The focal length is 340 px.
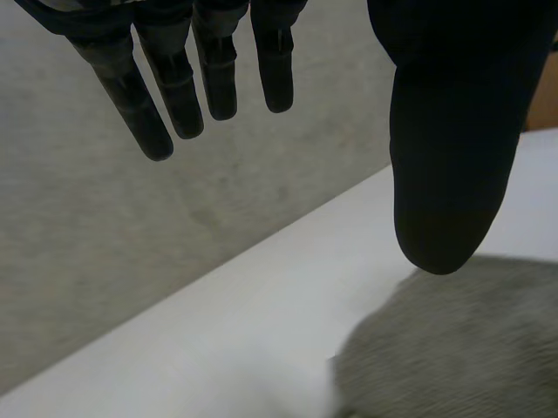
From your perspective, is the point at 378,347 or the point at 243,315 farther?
the point at 243,315

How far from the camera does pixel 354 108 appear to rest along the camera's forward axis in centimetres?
85.0

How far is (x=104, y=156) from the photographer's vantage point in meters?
0.587

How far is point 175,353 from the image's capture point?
0.433 metres

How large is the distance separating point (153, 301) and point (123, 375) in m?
0.208

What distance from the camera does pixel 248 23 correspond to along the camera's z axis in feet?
2.332

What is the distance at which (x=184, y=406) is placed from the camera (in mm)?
329

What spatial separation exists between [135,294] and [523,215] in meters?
0.615

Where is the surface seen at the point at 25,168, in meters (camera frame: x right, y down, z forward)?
(-0.400, -0.069, 0.534)

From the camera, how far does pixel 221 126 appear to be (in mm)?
687

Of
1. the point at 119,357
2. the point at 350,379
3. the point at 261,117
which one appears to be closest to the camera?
the point at 350,379

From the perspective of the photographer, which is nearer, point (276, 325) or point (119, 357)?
point (276, 325)

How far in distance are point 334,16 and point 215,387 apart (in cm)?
81.8

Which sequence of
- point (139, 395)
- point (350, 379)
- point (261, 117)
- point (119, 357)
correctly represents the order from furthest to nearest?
point (261, 117) > point (119, 357) > point (139, 395) > point (350, 379)

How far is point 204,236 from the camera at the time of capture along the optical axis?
0.680 m

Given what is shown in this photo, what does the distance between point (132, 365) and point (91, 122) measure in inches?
15.63

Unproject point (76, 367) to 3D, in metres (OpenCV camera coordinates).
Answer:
(-0.314, 0.239, 0.522)

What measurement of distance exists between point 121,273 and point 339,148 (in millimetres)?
550

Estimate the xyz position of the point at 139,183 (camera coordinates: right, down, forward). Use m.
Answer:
(-0.253, -0.052, 0.617)

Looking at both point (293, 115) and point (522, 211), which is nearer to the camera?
point (522, 211)

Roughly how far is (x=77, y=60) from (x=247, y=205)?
1.282ft

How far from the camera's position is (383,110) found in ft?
2.937

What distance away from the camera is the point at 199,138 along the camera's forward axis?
26.21 inches
